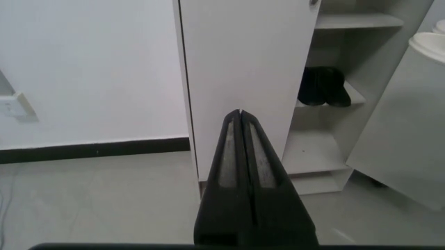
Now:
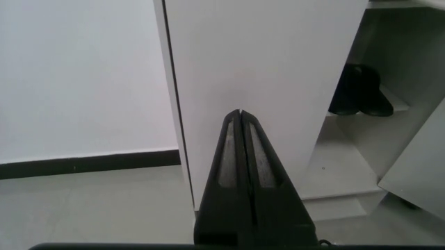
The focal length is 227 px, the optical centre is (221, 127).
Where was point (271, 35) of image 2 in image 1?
[253, 49]
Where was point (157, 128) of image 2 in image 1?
[167, 118]
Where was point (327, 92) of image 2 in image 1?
[295, 86]
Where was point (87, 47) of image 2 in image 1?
[115, 52]
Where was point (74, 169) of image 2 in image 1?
[97, 154]
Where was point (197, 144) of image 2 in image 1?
[203, 124]
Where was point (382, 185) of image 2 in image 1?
[349, 164]
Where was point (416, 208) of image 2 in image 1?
[381, 185]
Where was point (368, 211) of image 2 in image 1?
[341, 187]
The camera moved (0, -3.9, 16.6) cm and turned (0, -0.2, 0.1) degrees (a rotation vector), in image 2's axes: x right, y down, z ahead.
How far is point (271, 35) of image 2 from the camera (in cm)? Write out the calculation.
In image 1: (253, 49)
Lens distortion: small
Corrected for the turn = (253, 49) rotated by (0, 0.2, -0.1) degrees = (254, 49)
Parallax in x = 254 − 271 = -17 px
Pixels from centre = 254 − 221 = 33 px
Depth = (focal length × move right − pixels from centre × move ahead) ÷ parallax = (227 × 0 − 33 × 16.6) ÷ (-17) = (0 − 547.8) ÷ (-17) = -547.8 ÷ (-17) = 32.2 cm
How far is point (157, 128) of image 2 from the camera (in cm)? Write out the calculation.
In image 1: (167, 118)
Lens distortion: small
Corrected for the turn = (167, 118) rotated by (0, 0.2, -0.1) degrees = (168, 118)
Parallax in x = 168 − 157 = 11 px
Pixels from centre = 168 − 221 = -53 px
Depth = (focal length × move right − pixels from centre × move ahead) ÷ parallax = (227 × 0 − (-53) × 16.6) ÷ 11 = (0 − (-879.8)) ÷ 11 = 879.8 ÷ 11 = 80.0 cm
